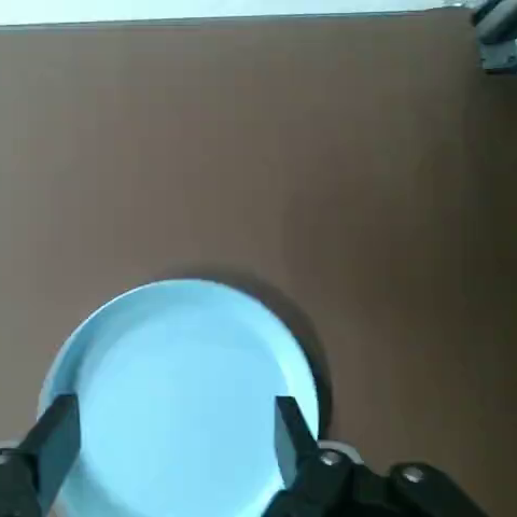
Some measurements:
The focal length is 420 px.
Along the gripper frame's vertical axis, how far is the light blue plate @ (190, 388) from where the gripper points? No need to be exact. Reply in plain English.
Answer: Shift 2 inches down.
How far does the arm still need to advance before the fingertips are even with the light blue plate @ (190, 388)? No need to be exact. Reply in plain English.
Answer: The light blue plate @ (190, 388): 5 inches.
